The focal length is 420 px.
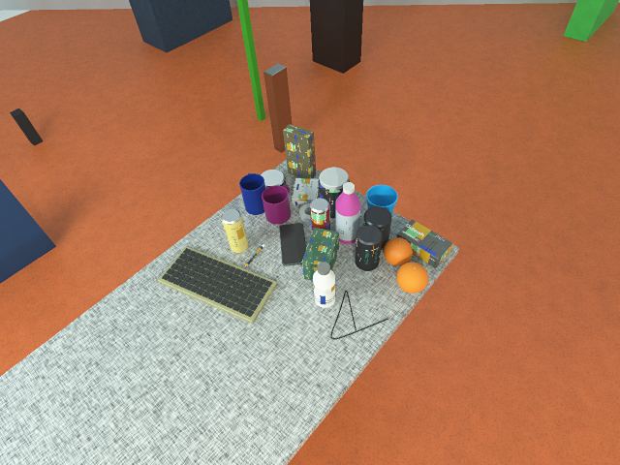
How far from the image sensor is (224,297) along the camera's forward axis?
109.4 centimetres

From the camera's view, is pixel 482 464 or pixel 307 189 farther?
pixel 482 464

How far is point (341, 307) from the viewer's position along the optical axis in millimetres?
1073

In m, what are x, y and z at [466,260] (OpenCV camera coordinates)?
(0.739, 0.130, 1.997)

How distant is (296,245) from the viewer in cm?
120.0

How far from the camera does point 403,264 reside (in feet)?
3.54

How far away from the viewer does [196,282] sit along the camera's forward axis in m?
1.13

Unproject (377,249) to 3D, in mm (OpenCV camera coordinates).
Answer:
(171, 43, 1073)

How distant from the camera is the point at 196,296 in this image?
1102 millimetres

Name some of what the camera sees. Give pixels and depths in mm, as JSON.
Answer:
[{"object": "keyboard", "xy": [219, 284], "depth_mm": 1119}, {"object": "can", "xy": [320, 214], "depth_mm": 1117}, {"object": "bottle", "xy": [324, 286], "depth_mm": 1001}, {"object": "box", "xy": [320, 251], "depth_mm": 1093}]

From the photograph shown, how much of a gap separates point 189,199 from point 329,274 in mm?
1561

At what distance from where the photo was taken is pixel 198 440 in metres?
0.89

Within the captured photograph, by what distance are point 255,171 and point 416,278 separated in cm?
161.1

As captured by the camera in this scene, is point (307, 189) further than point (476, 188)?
No

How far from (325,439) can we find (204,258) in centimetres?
83.9

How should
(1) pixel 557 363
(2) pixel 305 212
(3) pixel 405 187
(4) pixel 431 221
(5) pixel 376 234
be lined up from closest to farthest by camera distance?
(5) pixel 376 234, (2) pixel 305 212, (1) pixel 557 363, (4) pixel 431 221, (3) pixel 405 187

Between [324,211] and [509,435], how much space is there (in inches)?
43.34

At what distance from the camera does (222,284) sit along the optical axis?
1.12 metres
